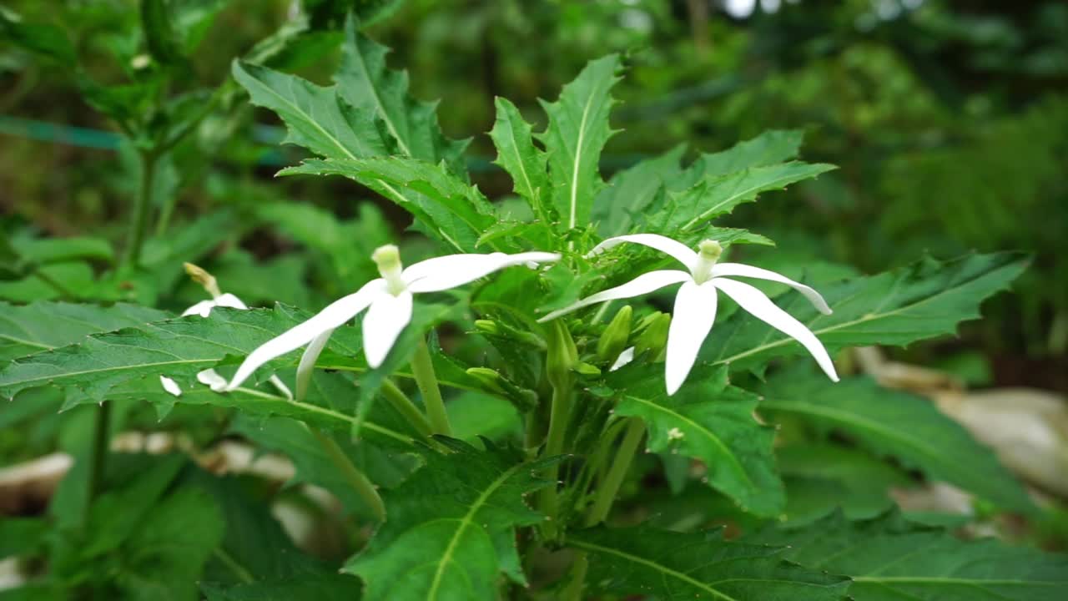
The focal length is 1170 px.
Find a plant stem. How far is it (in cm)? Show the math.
Position in the image: (553, 452)
Edges: (547, 536), (561, 387)
Apparent size = sqrt((561 - 547)^2 + (536 - 387)^2) = 150 px
Actual size ≈ 2.9 cm
Depth = focal length * actual size / apparent size = 1170 * 2.9 / 150 = 22.6 cm
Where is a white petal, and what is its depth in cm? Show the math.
Position in the image: (309, 330)
Edges: (227, 386), (385, 282)
Apparent size = sqrt((385 - 227)^2 + (386 - 282)^2) = 189 px
Actual size ≈ 3.1 cm
Depth = focal length * actual size / apparent size = 1170 * 3.1 / 189 = 19.2 cm
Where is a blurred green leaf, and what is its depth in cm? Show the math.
Position in the image: (897, 430)
Edges: (769, 379), (1034, 507)
Apparent size = sqrt((1034 - 769)^2 + (507 - 379)^2) = 294 px
Actual size ≈ 8.0 cm
Depth = focal length * actual size / apparent size = 1170 * 8.0 / 294 = 31.8 cm
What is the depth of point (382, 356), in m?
0.173
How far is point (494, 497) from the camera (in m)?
0.207
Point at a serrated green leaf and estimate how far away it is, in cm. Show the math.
Position in the image: (874, 310)
Edges: (697, 358), (1025, 269)
Apparent size = sqrt((1025 - 697)^2 + (358 - 269)^2) = 340 px
Actual size ≈ 7.4 cm
Depth = focal length * actual size / apparent size = 1170 * 7.4 / 340 = 25.5 cm
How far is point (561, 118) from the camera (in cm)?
25.5
